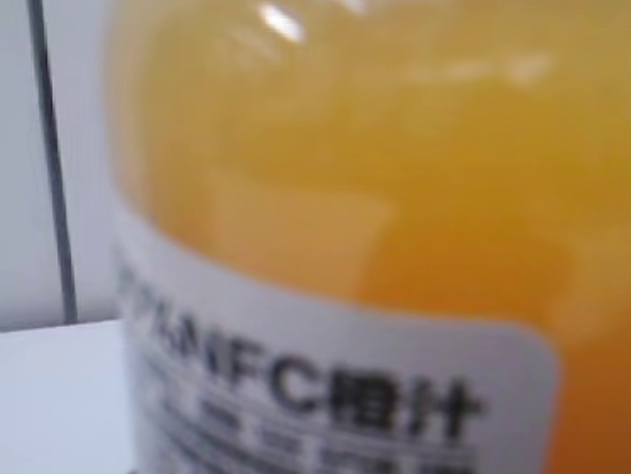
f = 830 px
**Estimate the camera's range to the point at [36, 56].**
It's 23.1 centimeters away.

**What's the 3D distance the point at [49, 171] to the point at [80, 452]?**
roughly 8.2 centimeters

**The point at [48, 207] further away than the point at [80, 452]? Yes or no?**
Yes.

**I want to know how far the point at [49, 171] is from the camera.**
That's 24.7 centimeters.

**What's the depth of the point at [61, 78] in this frame?**
I'd say 23.5 centimeters.

